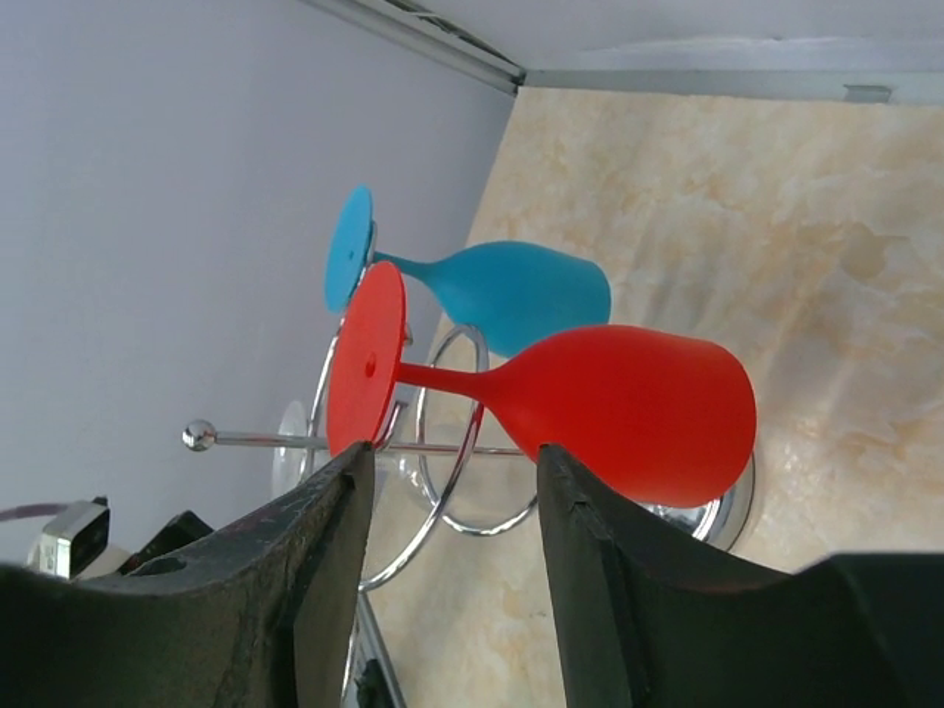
* **the blue disc left/right of gripper:** left
* **approach-axis distance from the jaw tips to the blue disc:** 19 cm
